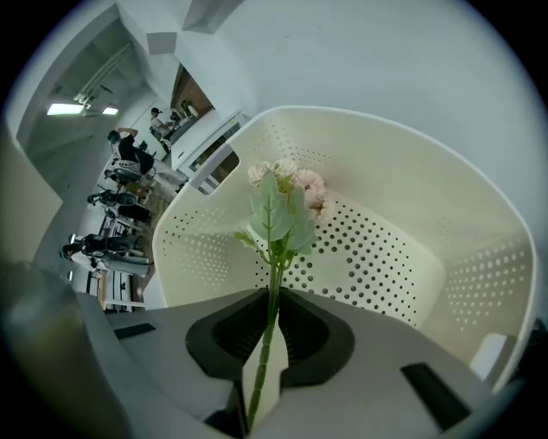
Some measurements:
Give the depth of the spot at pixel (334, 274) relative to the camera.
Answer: Approximately 0.172 m
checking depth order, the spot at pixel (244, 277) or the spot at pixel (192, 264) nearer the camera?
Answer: The spot at pixel (192, 264)
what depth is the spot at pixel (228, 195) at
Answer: Approximately 0.185 m
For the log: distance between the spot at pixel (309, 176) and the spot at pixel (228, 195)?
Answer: Approximately 0.125 m
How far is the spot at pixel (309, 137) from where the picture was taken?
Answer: Approximately 0.162 m
